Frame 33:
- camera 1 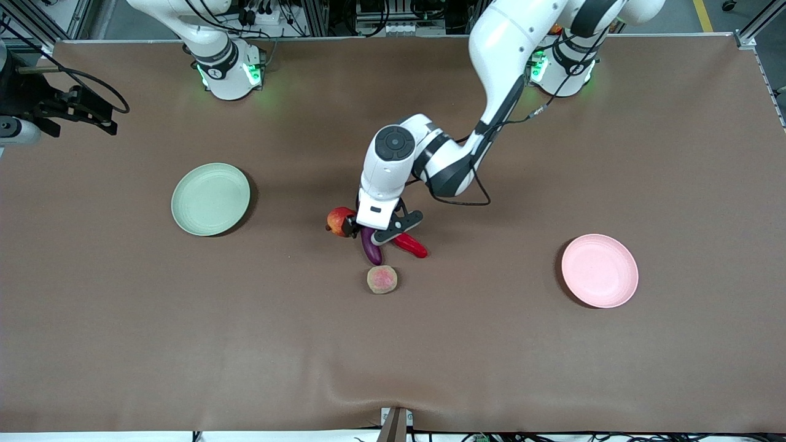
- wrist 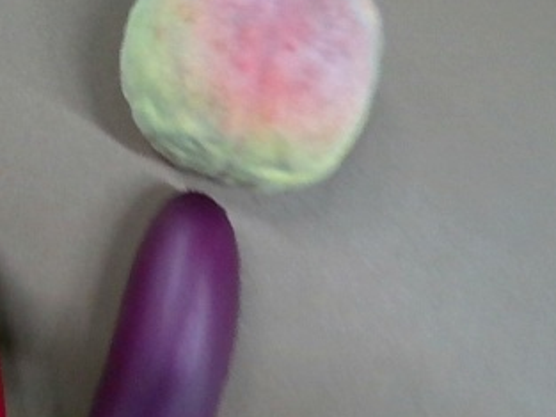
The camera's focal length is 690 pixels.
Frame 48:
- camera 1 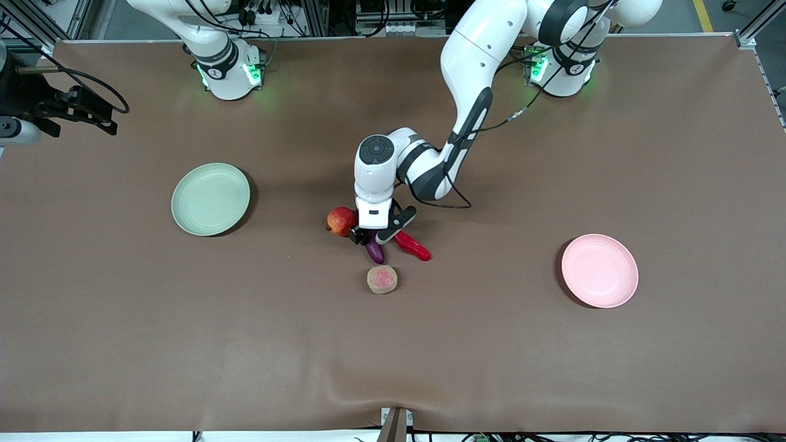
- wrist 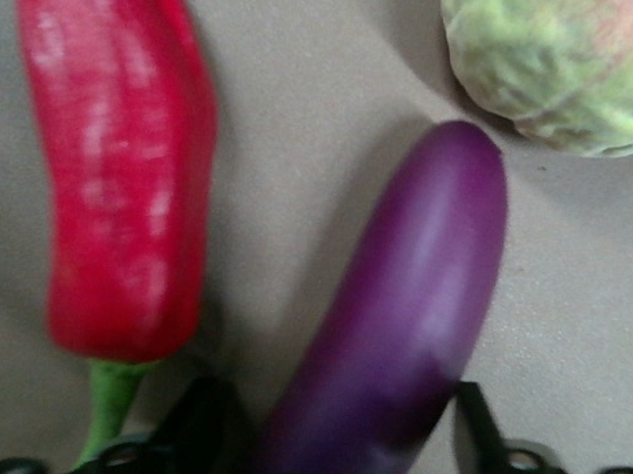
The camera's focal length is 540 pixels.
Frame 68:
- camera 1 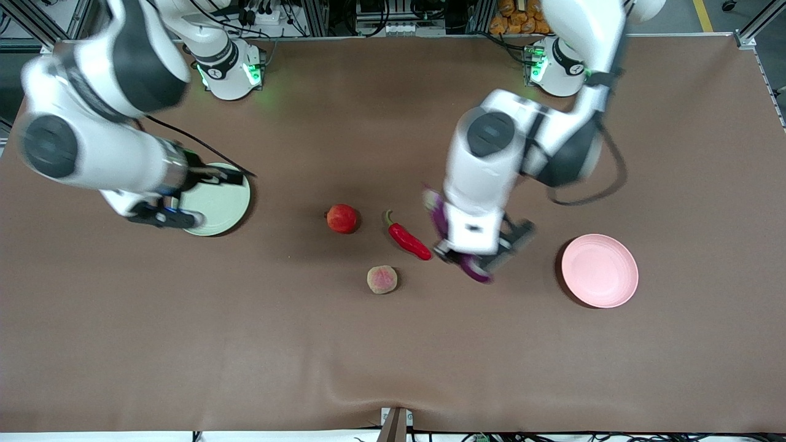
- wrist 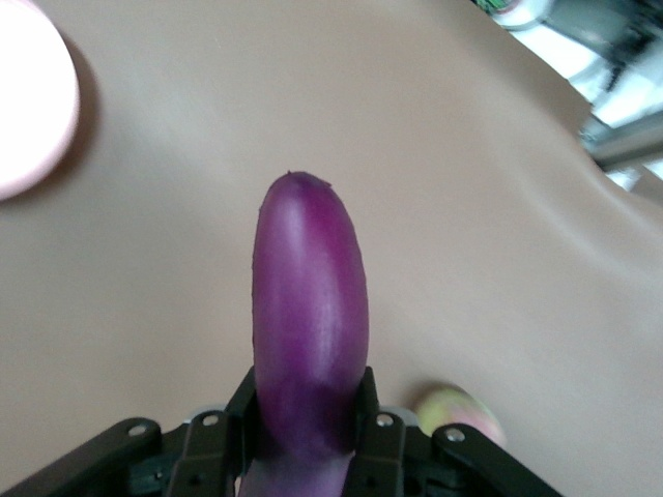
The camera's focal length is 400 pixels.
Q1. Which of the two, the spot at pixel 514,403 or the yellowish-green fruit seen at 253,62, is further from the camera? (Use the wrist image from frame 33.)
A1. the spot at pixel 514,403

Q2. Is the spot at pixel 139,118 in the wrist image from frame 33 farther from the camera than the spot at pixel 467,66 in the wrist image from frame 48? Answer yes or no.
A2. yes

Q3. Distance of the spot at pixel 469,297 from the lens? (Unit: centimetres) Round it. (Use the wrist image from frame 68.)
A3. 42 cm

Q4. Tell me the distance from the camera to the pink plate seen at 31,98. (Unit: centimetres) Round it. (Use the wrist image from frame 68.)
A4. 38 cm

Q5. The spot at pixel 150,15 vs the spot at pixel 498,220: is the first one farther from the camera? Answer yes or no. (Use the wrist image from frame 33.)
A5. no

